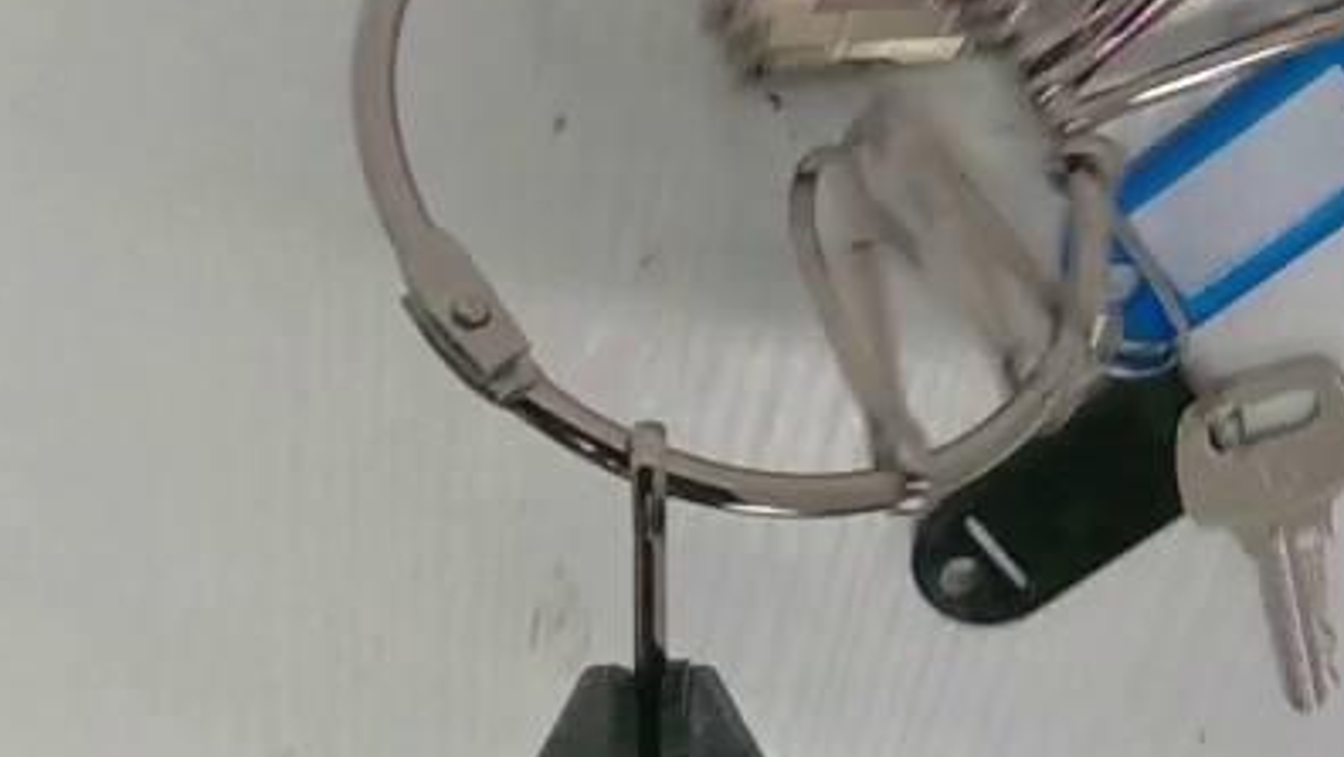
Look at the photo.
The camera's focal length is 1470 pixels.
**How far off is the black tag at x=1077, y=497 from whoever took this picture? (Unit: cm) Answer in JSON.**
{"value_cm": 19.9}

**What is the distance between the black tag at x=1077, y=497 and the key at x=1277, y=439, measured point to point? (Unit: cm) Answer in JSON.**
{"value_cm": 2.7}

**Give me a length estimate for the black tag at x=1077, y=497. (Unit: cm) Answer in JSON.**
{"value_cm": 4.1}

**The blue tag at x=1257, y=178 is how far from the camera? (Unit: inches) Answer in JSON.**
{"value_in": 7.1}

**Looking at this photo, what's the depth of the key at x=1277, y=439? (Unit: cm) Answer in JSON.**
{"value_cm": 19.4}

